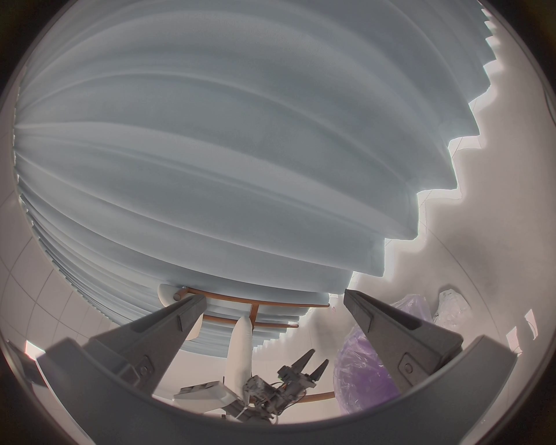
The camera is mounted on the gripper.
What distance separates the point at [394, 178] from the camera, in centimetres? Approximately 34.0 centimetres.
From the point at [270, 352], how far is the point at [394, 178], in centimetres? Approximately 146.7 centimetres.
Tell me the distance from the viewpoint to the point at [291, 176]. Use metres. Approximately 0.251 metres.
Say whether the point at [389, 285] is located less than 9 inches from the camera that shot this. No.
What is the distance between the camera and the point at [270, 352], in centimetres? Approximately 104.3 centimetres.
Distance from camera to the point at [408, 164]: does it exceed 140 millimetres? Yes.
